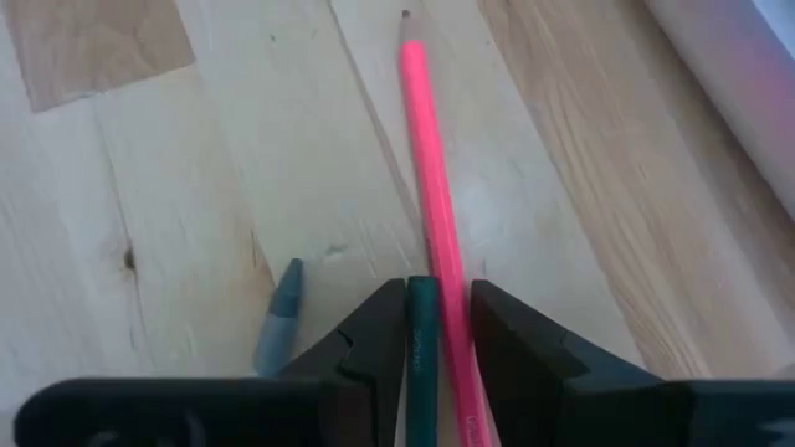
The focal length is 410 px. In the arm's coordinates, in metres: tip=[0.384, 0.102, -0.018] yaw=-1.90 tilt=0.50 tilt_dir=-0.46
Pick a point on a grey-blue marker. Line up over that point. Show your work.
Grey-blue marker: at (280, 316)
Spot straight below the gripper: (437, 295)
Gap right in the image ~ -0.041 m
Gap up in the image ~ -0.004 m
Image right, in the arm's axes = (cos(yaw), sin(yaw)) = (cos(-1.90), sin(-1.90)) = (-0.323, -0.946)
Image up, in the arm's axes = (-sin(yaw), cos(yaw)) = (0.946, -0.323)
Move = gap right * image right + gap up * image up = -0.041 * (-0.323, -0.946) + (-0.004) * (0.946, -0.323) = (0.009, 0.040) m
New position = tip + move = (0.384, 0.102) + (0.009, 0.040) = (0.393, 0.142) m
Length of the move = sqrt(0.009**2 + 0.040**2) = 0.041 m
Lined up already (within 0.02 m)? 0.041 >= 0.02, so no
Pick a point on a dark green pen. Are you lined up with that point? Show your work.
Dark green pen: at (422, 334)
Spot straight below the gripper: (437, 295)
Gap right in the image ~ -0.004 m
Gap up in the image ~ -0.010 m
Image right, in the arm's axes = (cos(yaw), sin(yaw)) = (cos(-1.90), sin(-1.90)) = (-0.323, -0.946)
Image up, in the arm's axes = (-sin(yaw), cos(yaw)) = (0.946, -0.323)
Move = gap right * image right + gap up * image up = -0.004 * (-0.323, -0.946) + (-0.010) * (0.946, -0.323) = (-0.008, 0.007) m
New position = tip + move = (0.384, 0.102) + (-0.008, 0.007) = (0.376, 0.109) m
Length of the move = sqrt((-0.008)**2 + 0.007**2) = 0.011 m
Lined up (within 0.02 m)? 0.011 < 0.02, so yes
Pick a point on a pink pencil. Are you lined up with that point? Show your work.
Pink pencil: at (432, 198)
Spot straight below the gripper: (437, 295)
Gap right in the image ~ -0.001 m
Gap up in the image ~ 0.026 m
Image right, in the arm's axes = (cos(yaw), sin(yaw)) = (cos(-1.90), sin(-1.90)) = (-0.323, -0.946)
Image up, in the arm's axes = (-sin(yaw), cos(yaw)) = (0.946, -0.323)
Move = gap right * image right + gap up * image up = -0.001 * (-0.323, -0.946) + 0.026 * (0.946, -0.323) = (0.025, -0.007) m
New position = tip + move = (0.384, 0.102) + (0.025, -0.007) = (0.409, 0.095) m
Length of the move = sqrt(0.025**2 + (-0.007)**2) = 0.026 m
Lined up (within 0.02 m)? 0.026 >= 0.02, so no
